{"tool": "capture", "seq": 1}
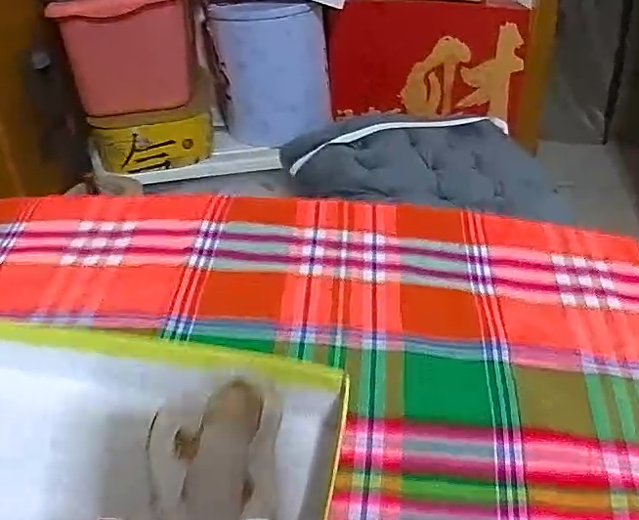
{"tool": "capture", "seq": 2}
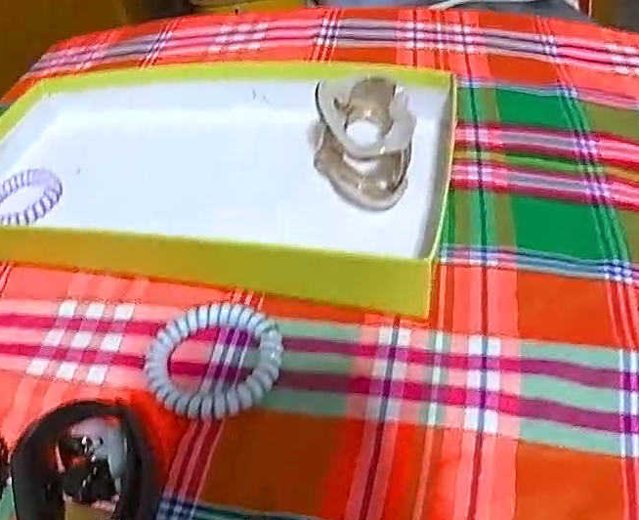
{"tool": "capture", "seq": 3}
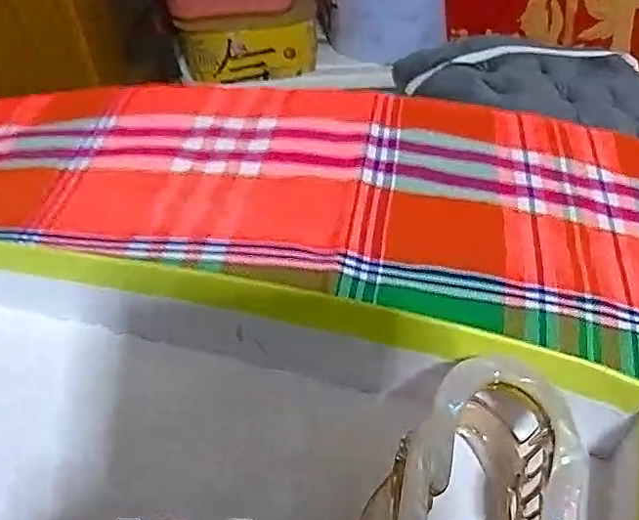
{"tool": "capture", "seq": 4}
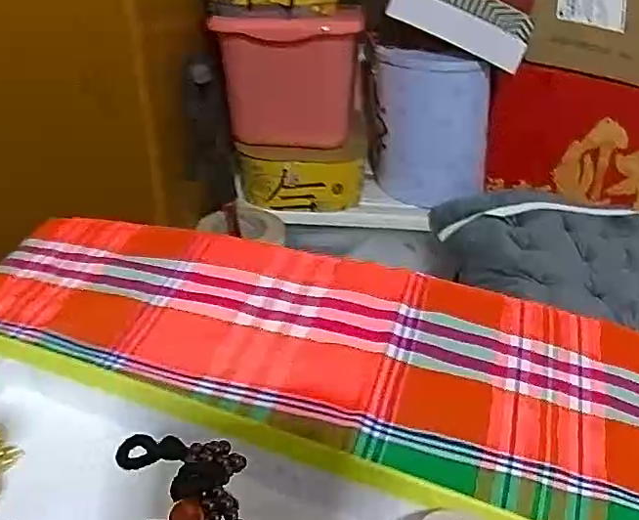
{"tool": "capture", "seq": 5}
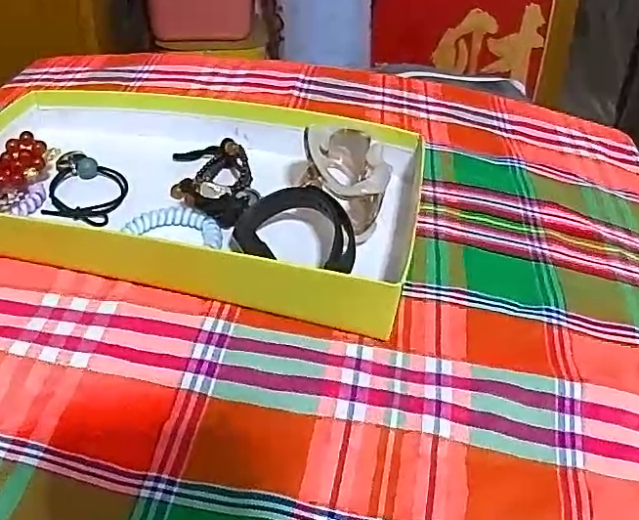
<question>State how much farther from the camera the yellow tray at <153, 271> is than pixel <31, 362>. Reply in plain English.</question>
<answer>Roughly 1.5 inches farther from the camera.</answer>
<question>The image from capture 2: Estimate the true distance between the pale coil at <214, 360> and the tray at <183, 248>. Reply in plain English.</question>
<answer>1.9 inches</answer>
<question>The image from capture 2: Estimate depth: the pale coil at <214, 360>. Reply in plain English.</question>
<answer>I'd estimate 9.3 inches.</answer>
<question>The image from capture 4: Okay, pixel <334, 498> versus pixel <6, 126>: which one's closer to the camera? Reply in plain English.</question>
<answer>Going with pixel <334, 498>.</answer>
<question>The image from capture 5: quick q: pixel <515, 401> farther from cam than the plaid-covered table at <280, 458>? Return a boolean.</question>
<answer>true</answer>
